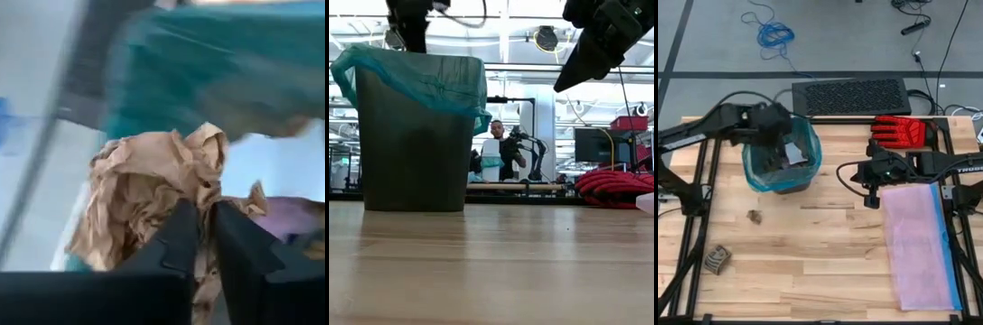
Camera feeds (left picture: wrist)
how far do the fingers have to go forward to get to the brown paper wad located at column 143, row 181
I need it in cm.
0.6 cm from the fingertips.
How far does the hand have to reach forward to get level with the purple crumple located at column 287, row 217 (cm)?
9.6 cm more.
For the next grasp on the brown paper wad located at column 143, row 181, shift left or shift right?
Left!
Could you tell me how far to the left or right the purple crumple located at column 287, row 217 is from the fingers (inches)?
Something like 2.7 in to the right.
